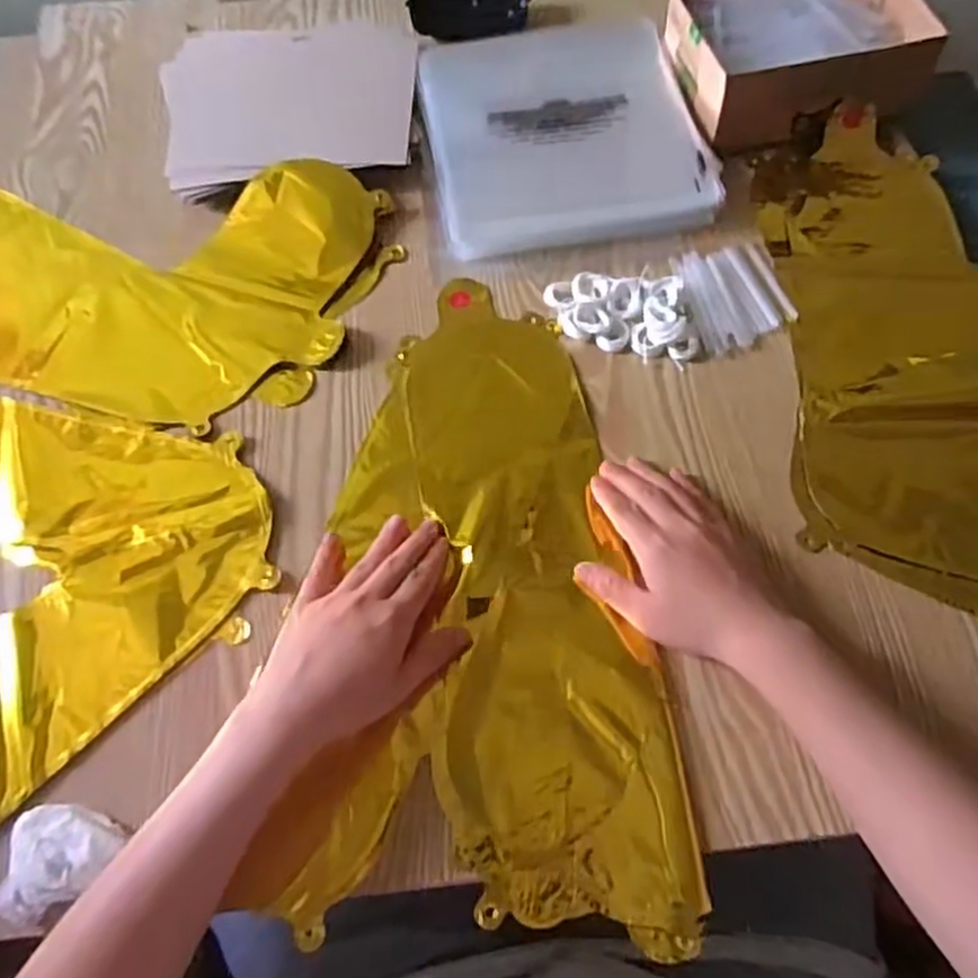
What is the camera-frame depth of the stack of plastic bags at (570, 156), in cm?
62.5
